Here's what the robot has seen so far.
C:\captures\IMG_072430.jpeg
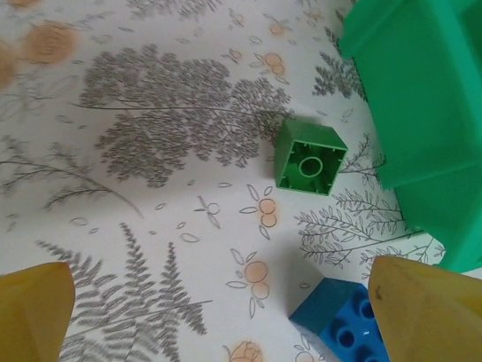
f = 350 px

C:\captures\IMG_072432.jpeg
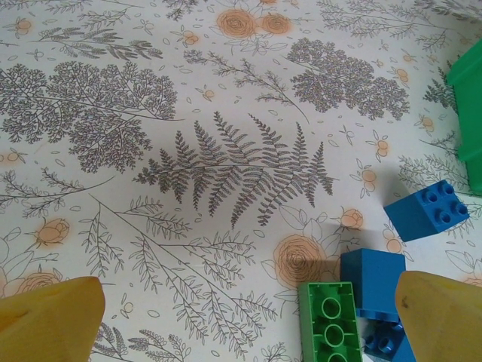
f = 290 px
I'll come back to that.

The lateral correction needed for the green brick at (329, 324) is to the right.
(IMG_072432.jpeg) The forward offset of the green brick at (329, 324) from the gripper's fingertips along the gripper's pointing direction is 2.3 inches.
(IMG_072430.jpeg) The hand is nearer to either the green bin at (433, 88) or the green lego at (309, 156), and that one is the green lego.
